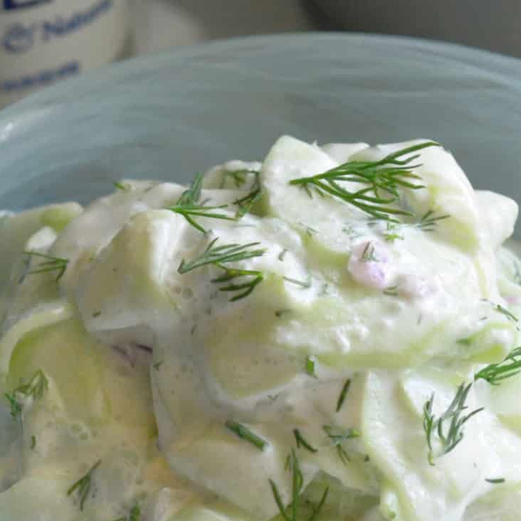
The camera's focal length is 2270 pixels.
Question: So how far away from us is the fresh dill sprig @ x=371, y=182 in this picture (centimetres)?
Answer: 43.8 centimetres

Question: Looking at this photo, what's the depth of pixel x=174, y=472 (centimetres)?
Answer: 42.3 centimetres

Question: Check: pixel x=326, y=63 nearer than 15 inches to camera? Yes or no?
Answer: no

